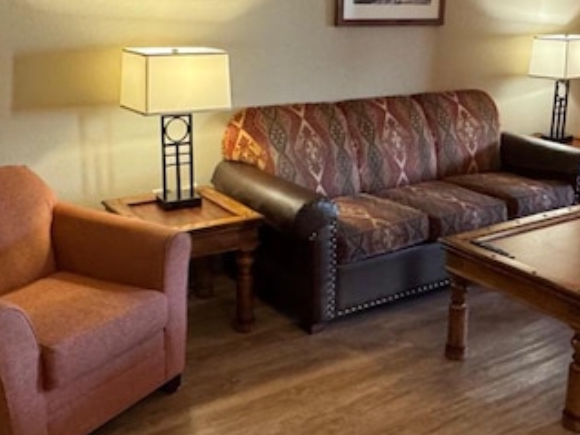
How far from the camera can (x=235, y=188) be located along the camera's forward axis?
3.43 metres

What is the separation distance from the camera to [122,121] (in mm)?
3436

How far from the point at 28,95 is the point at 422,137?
2.16 meters

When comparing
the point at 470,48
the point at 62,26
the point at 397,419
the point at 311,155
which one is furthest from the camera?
the point at 470,48

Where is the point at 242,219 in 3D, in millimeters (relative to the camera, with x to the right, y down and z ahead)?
(-204, 4, 3136)

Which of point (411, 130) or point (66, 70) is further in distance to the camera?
point (411, 130)

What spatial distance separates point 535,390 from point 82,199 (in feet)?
7.08

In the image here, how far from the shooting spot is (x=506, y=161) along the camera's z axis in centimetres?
443

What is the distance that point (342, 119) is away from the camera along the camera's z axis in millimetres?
3898

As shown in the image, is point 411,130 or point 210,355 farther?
point 411,130

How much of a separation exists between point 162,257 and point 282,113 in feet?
4.54

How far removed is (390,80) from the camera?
13.9 feet

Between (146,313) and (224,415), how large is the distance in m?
0.49

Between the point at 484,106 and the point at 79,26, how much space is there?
2520mm

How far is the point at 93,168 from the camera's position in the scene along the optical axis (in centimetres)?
341

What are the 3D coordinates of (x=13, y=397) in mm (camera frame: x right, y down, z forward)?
(-789, 510, 2125)

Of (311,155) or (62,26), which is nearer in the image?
(62,26)

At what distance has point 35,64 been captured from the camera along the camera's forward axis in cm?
312

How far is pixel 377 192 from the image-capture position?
3.88 m

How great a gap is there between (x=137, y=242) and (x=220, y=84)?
86 cm

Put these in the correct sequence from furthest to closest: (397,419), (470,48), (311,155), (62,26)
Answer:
(470,48) → (311,155) → (62,26) → (397,419)

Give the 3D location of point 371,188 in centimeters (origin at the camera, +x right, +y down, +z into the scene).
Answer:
(45, -16, 392)

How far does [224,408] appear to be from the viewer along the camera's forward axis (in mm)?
2723
